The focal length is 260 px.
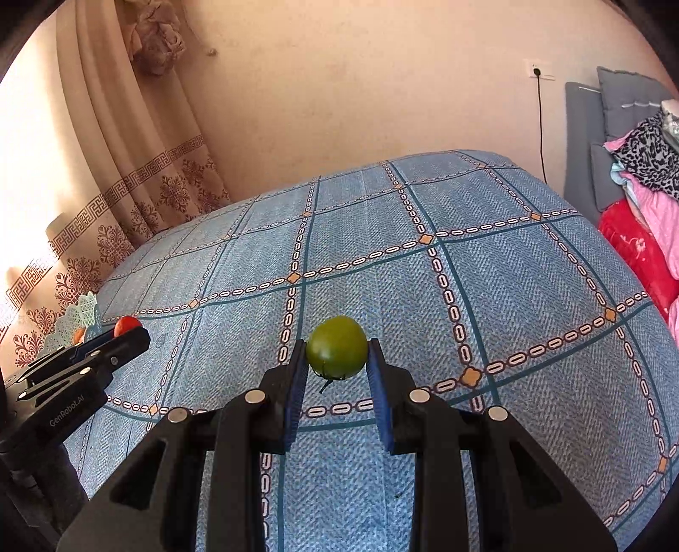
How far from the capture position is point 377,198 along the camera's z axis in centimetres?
31.0

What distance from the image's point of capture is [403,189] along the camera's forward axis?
30.6 cm

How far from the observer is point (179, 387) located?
0.596ft

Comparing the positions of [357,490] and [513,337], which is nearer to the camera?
[357,490]

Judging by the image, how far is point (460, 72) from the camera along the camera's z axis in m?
0.696

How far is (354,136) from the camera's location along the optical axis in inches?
36.13

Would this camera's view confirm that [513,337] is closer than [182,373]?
Yes

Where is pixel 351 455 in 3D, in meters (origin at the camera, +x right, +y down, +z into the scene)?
(0.008, 0.096, 0.119)

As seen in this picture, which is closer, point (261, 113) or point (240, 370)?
point (240, 370)

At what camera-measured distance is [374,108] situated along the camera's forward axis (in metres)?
0.840

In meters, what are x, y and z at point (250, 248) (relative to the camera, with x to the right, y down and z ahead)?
(-0.107, -0.039, 0.307)

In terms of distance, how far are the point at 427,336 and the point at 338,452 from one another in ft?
0.295

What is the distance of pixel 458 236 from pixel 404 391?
0.575ft

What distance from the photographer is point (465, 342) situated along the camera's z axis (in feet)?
0.477

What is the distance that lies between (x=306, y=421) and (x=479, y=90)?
1190 millimetres

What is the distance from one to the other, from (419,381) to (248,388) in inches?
4.65

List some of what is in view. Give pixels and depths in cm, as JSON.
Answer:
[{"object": "red tomato", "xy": [127, 323], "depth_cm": 13.8}, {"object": "green tomato", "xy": [337, 346], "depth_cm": 10.4}]

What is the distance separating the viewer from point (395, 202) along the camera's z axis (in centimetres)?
28.8
